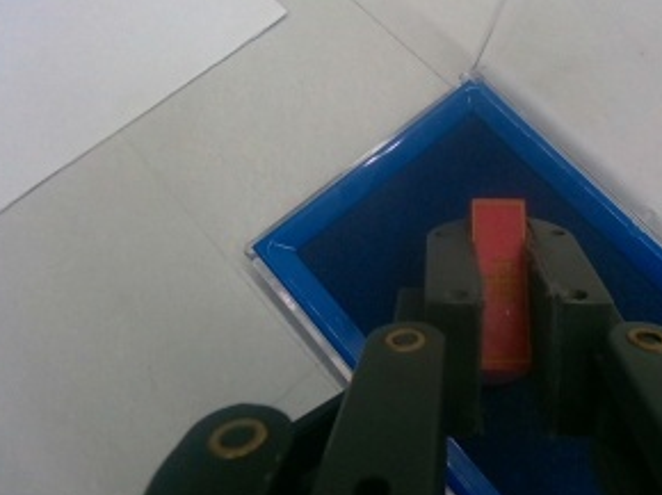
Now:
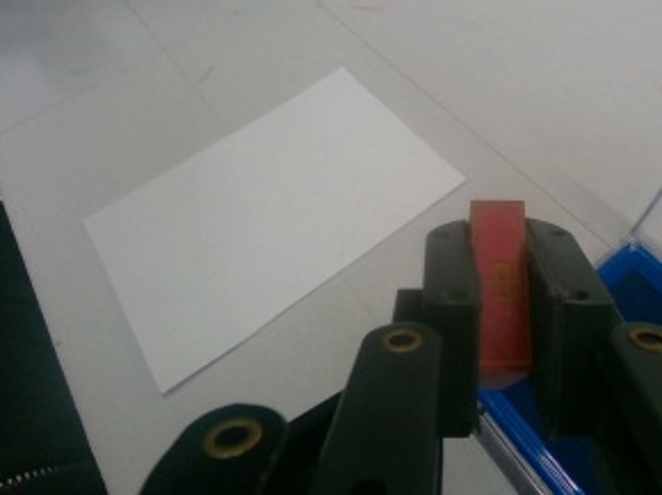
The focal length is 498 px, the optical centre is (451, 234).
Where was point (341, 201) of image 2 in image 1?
[124, 42]
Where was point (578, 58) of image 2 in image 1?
out of view
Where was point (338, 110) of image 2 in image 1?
out of view
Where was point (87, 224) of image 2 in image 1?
out of view
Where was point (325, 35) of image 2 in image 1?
out of view
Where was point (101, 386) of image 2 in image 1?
out of view
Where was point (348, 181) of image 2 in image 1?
[134, 16]
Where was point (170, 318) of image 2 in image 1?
out of view
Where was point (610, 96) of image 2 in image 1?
out of view
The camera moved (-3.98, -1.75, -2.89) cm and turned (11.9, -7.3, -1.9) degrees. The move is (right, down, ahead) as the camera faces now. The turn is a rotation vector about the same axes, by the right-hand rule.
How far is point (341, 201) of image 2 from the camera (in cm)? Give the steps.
Match in image 1: (124, 42)
Lens distortion: small
With the camera's turn undone = (124, 42) rotated by (-11.9, 7.3, 1.9) degrees = (227, 154)
Parallax in x = 227 - 341 = -114 px
Pixels from centre = 227 - 451 = -224 px
Depth = (focal length · move right - pixels from centre · move ahead) / parallax = (498 · (-3.98) - (-224) · (-2.89)) / (-114) = (-1982.04 - 647.36) / (-114) = -2629.4 / (-114) = 23.1 cm
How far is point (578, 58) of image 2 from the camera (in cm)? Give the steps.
Match in image 1: out of view, so can't triangulate
Estimated depth ≈ 26.2 cm
